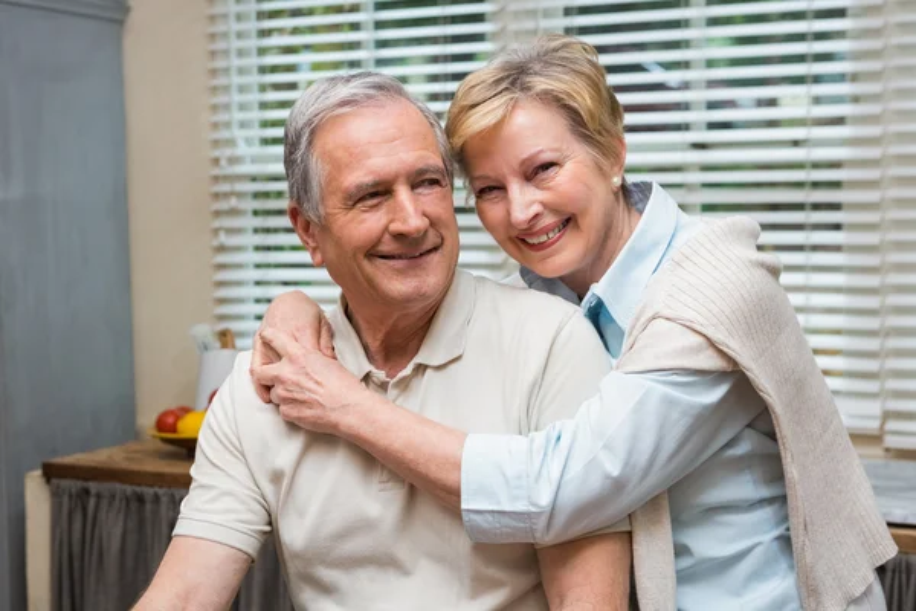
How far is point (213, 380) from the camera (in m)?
3.28
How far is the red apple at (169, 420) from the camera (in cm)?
314.3
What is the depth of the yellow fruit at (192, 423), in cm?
309.0
